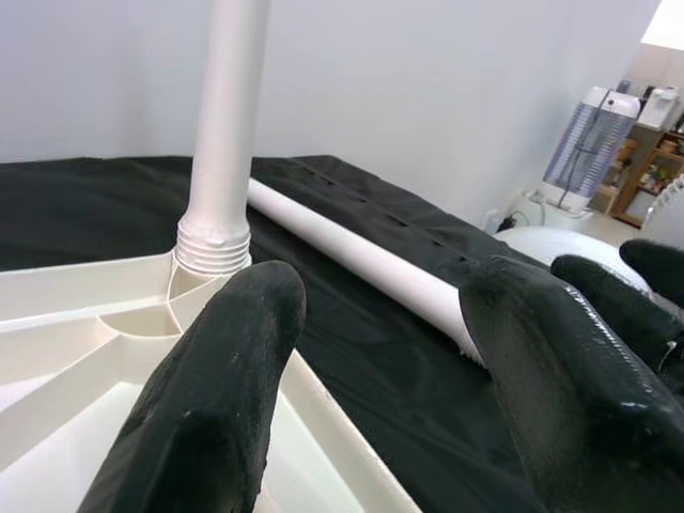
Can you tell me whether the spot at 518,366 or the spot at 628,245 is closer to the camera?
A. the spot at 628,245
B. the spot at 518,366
B. the spot at 518,366
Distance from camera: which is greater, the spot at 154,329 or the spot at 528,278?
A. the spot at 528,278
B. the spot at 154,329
B. the spot at 154,329
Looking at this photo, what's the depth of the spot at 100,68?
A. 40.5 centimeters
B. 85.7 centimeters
A. 40.5 centimeters
